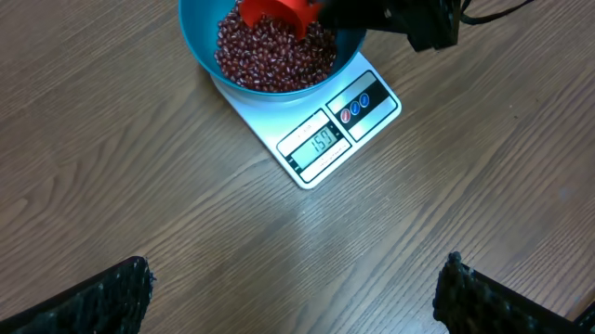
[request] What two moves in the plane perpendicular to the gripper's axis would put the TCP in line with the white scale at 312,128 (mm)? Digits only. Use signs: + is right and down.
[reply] (15, 36)
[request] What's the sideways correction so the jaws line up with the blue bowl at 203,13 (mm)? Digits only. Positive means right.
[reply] -93
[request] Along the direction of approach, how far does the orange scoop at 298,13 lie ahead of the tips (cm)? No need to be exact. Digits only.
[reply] 24
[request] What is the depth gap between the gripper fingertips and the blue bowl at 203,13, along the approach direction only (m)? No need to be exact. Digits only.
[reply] 0.26
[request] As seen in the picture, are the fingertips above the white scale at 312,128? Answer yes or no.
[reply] No
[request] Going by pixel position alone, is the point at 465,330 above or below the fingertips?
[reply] Below
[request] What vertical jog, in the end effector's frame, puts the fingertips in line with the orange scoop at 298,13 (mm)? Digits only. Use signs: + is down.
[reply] -78
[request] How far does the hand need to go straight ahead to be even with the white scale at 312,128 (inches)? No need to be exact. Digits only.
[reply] 10
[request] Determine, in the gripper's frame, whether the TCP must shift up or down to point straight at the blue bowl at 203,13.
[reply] up
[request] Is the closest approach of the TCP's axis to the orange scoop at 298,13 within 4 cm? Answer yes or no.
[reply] No
